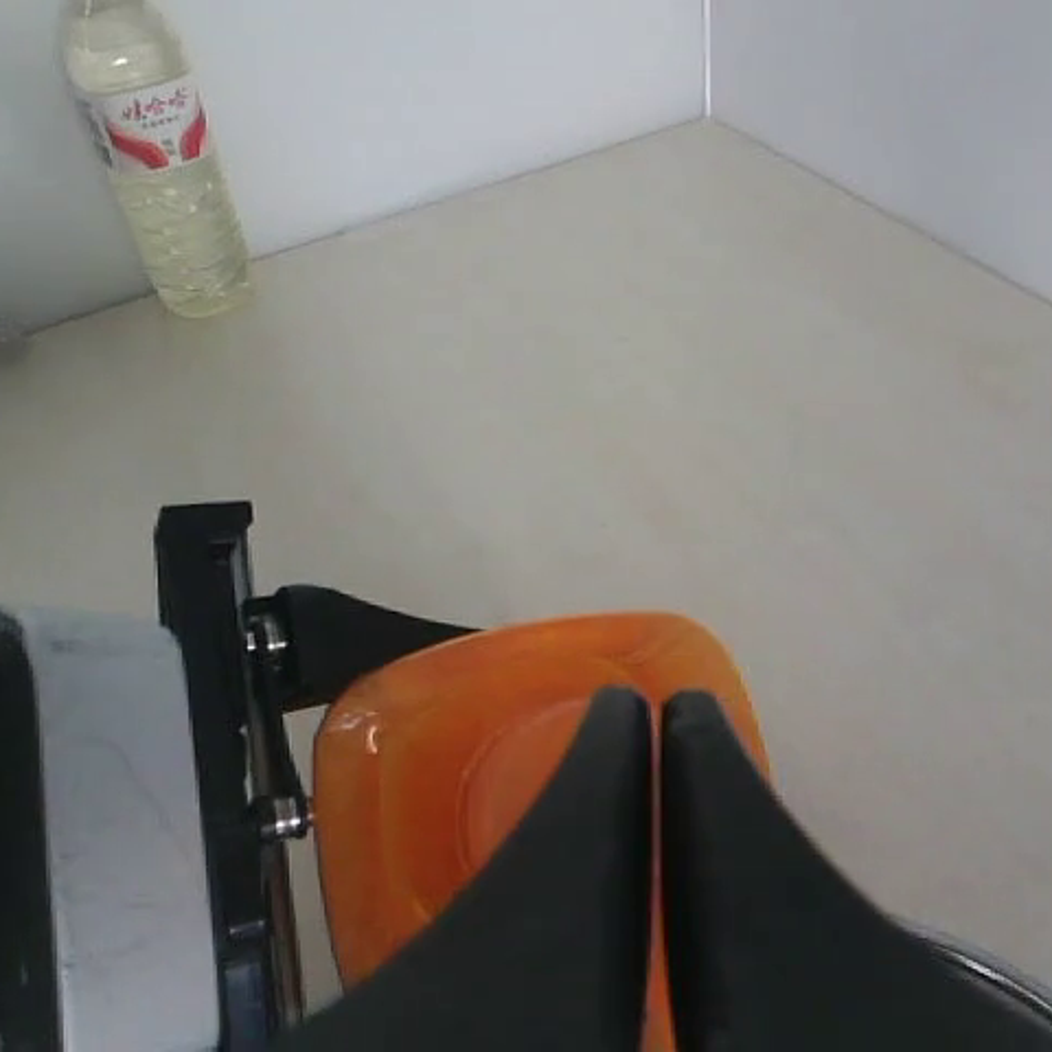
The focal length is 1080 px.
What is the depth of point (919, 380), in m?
0.684
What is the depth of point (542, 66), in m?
0.827
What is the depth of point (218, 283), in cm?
72.6
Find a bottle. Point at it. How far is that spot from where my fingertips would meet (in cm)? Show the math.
Where the fingertips would meet: pixel (656, 766), depth ≈ 12.0 cm
Bottle: pixel (126, 64), depth ≈ 61.2 cm
Ahead = object depth - fingertip depth = 61.2 - 12.0 = 49.2 cm
Right of the fingertips ≈ -30.0 cm
Down from the fingertips ≈ -26.5 cm
Straight-line distance = √(ahead² + right² + down²) = √(49.2² + (-30.0)² + (-26.5)²) = 63.4 cm
